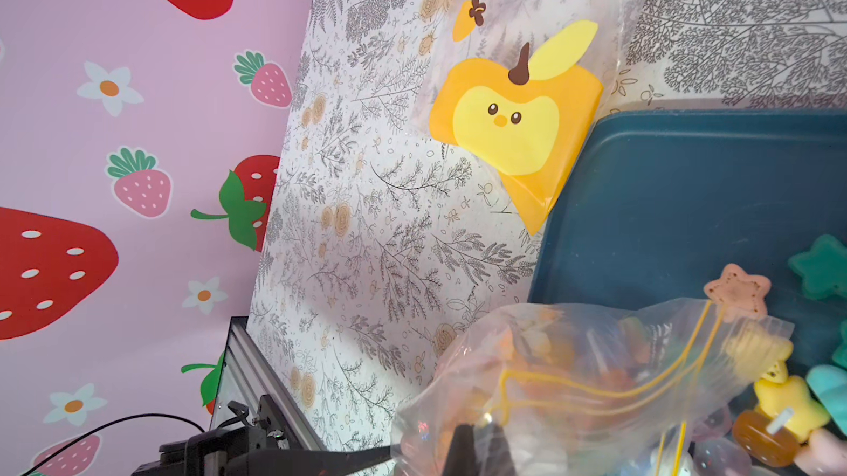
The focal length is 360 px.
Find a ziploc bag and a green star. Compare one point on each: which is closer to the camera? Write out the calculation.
Ziploc bag: at (523, 69), depth: about 23.8 cm
Green star: at (833, 267), depth: about 13.9 cm
Compare the depths: 13.9 < 23.8
Closer to the camera: green star
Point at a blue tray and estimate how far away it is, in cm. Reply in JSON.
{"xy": [696, 190], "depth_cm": 18.6}
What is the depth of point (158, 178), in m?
0.552
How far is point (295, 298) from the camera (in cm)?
50.7
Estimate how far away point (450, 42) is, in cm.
34.1
